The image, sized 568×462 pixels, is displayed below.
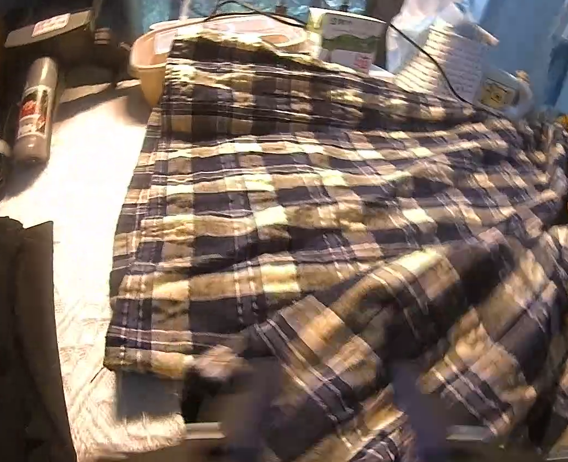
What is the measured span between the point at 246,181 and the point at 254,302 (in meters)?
0.088

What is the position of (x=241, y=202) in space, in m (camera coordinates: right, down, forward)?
(-0.024, -0.016, 0.193)

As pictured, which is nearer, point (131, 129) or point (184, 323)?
point (184, 323)

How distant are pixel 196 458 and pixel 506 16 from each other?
8.116ft

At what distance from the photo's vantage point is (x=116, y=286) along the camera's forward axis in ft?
0.497

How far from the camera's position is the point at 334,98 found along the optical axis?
27.0cm

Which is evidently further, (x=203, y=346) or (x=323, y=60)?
(x=323, y=60)

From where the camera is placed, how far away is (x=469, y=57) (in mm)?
345

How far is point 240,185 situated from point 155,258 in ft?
0.233

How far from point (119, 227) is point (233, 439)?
14.5 cm

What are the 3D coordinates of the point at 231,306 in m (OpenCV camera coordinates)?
(-0.023, 0.032, 0.143)

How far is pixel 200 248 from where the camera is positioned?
165mm

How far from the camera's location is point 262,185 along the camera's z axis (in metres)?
0.206

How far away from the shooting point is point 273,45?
265mm

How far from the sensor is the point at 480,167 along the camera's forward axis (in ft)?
0.843

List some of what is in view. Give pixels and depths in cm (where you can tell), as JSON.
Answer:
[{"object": "white table", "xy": [83, 161], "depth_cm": 23.1}, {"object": "plaid pants", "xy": [341, 227], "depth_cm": 18.5}, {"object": "spray can", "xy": [33, 112]}, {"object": "tan tray", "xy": [149, 57], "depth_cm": 27.2}, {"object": "black cable", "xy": [429, 56]}]

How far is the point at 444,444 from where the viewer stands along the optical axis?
0.199 feet

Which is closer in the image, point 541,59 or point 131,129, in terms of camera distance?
point 131,129
